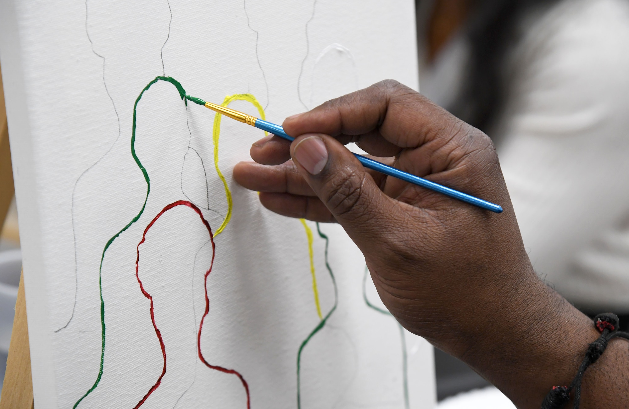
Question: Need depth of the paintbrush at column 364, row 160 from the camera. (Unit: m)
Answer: ~0.342 m

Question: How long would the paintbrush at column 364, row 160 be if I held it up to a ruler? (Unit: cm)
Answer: ~16.5 cm

